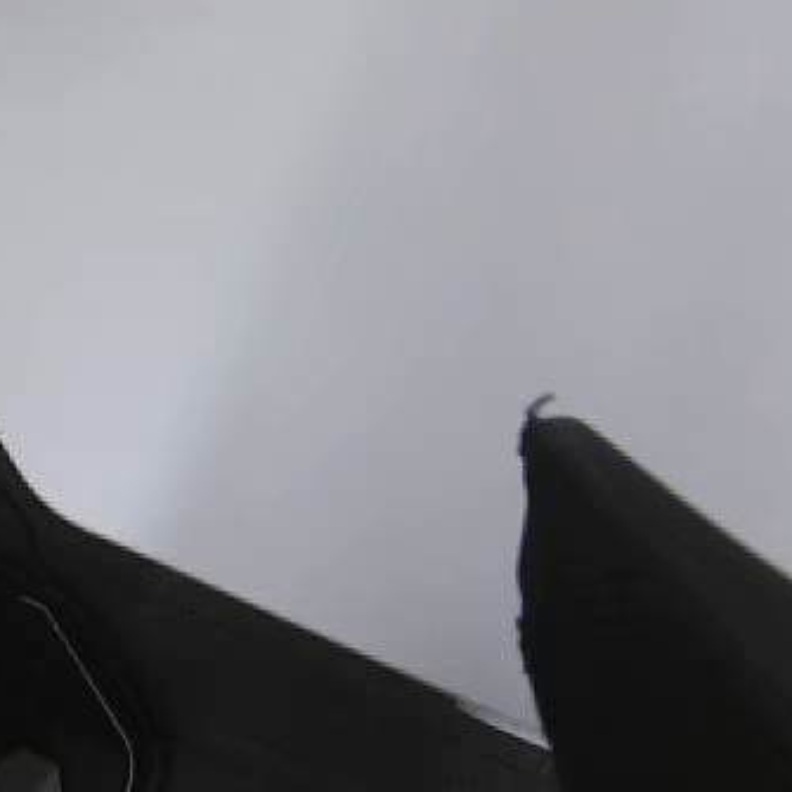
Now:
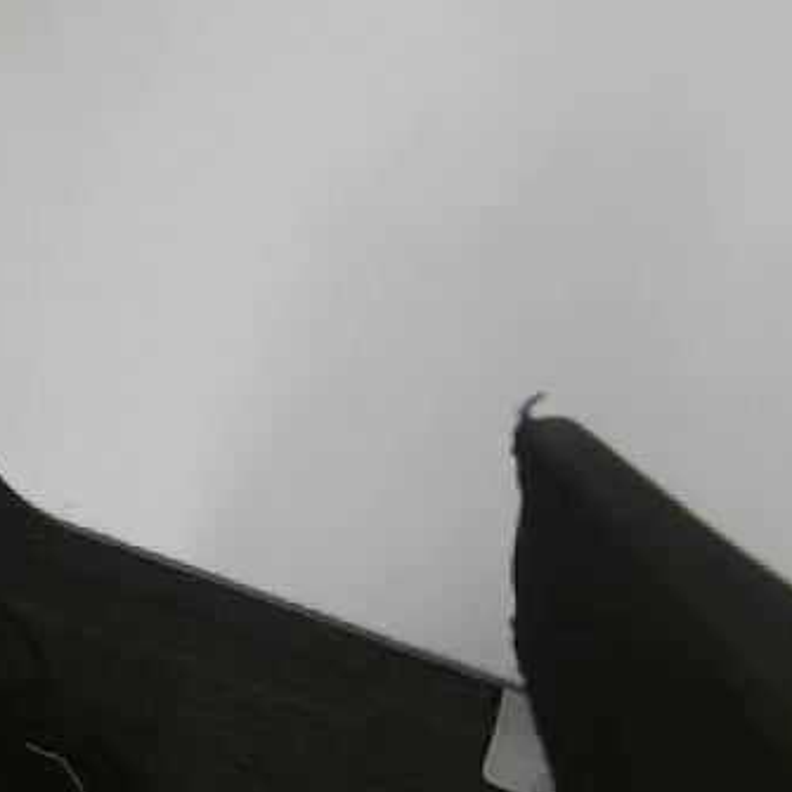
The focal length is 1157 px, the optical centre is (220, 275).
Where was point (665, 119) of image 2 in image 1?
[653, 207]
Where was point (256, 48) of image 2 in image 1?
[282, 106]
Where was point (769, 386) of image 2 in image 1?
[712, 467]
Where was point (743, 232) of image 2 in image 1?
[709, 322]
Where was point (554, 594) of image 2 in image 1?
on the gripper
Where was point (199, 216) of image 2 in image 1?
[220, 270]
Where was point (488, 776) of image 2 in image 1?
hidden
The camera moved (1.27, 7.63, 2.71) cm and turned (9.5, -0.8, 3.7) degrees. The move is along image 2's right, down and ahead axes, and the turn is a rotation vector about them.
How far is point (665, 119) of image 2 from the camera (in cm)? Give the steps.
Same point in image 1: (653, 207)
Lens distortion: small
With the camera's turn undone = (653, 207) rotated by (-9.5, 0.8, -3.7) degrees = (673, 371)
Parallax in y = 371 - 119 = 252 px
Pixels from centre = 371 - 275 = 96 px
Depth = (focal length × move down - pixels from centre × move ahead) / parallax = (1157 × 7.63 - 96 × 2.71) / 252 = (8827.91 - 260.16) / 252 = 8567.75 / 252 = 34.0 cm
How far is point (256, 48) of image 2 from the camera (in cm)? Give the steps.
Same point in image 1: (282, 106)
Lens distortion: small
With the camera's turn undone = (282, 106) rotated by (-9.5, 0.8, -3.7) degrees = (293, 295)
Parallax in y = 295 - 48 = 247 px
Pixels from centre = 295 - 275 = 20 px
Depth = (focal length × move down - pixels from centre × move ahead) / parallax = (1157 × 7.63 - 20 × 2.71) / 247 = (8827.91 - 54.2) / 247 = 8773.71 / 247 = 35.5 cm
